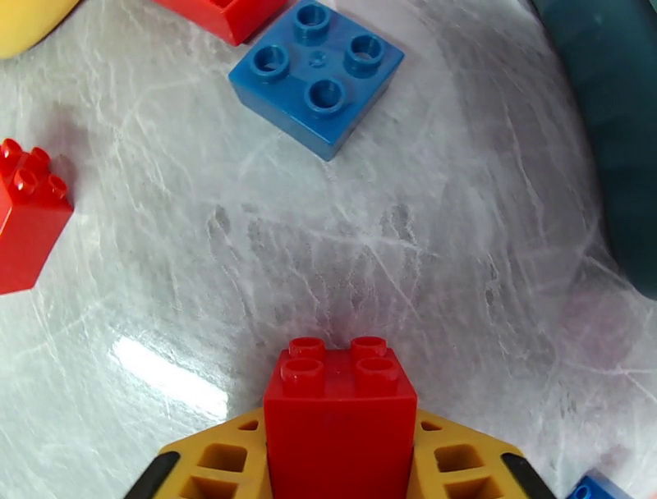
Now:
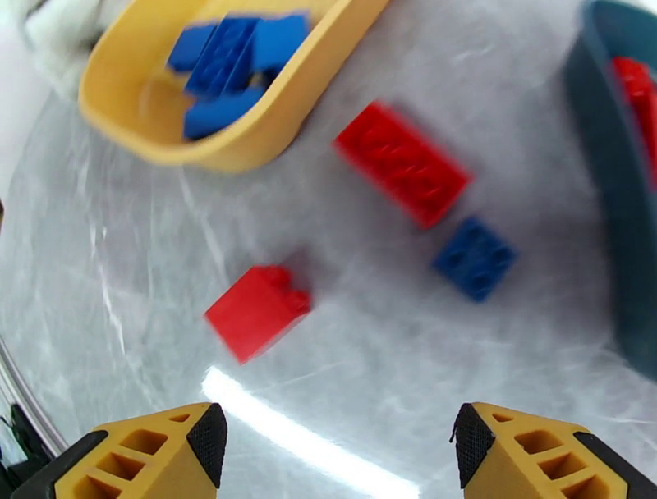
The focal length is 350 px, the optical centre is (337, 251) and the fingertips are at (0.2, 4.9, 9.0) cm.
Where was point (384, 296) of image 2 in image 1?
[170, 166]
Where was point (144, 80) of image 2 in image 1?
out of view
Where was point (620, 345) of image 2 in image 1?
[612, 254]
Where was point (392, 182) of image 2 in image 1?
out of view
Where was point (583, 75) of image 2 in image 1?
out of view
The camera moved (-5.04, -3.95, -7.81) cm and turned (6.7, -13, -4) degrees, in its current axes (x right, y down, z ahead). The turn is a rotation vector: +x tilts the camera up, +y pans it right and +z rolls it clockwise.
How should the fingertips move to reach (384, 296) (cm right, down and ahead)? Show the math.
In image 1: (170, 166)
Lens distortion: too large to triangulate
Depth by eye: about 18.0 cm
Right of the camera = (x - centre x) * depth / focal length = (384 - 337) * 18.0 / 350 = 2.4 cm
Down from the camera = (y - centre y) * depth / focal length = (296 - 251) * 18.0 / 350 = 2.3 cm
From the fingertips = (right, down, depth) - fingertips = (2.4, 2.3, 18.0) - (0.2, 4.9, 9.0) = (2.2, -2.6, 9.0) cm
Between the fingers? no
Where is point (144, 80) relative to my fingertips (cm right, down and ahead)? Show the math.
In image 1: out of view, so can't triangulate
Depth by eye: about 20.4 cm
Right of the camera: about -14.5 cm
Down from the camera: about -12.9 cm
From the fingertips = (right, down, depth) - fingertips = (-14.5, -12.9, 20.4) - (0.2, 4.9, 9.0) = (-14.7, -17.8, 11.4) cm
Between the fingers? no
